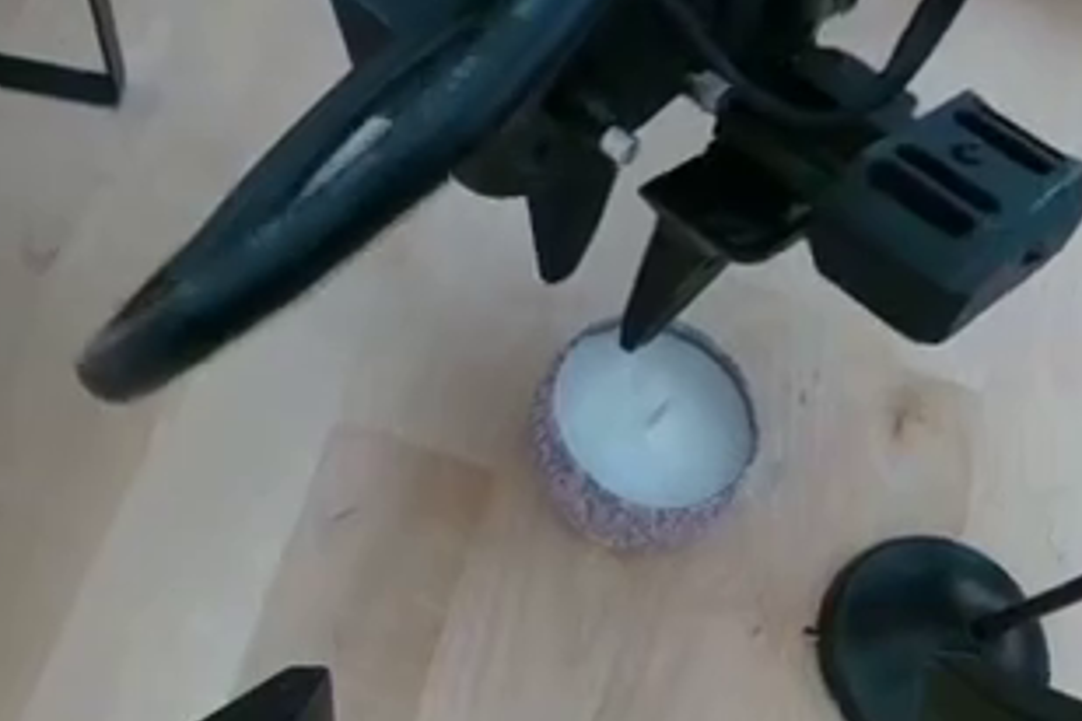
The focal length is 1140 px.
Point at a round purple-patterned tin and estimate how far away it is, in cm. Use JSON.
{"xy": [649, 432], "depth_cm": 30.4}
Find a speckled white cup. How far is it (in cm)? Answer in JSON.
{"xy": [639, 526], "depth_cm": 30.7}
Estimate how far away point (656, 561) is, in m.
0.33
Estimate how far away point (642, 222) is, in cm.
36.4
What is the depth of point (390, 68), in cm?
16.5
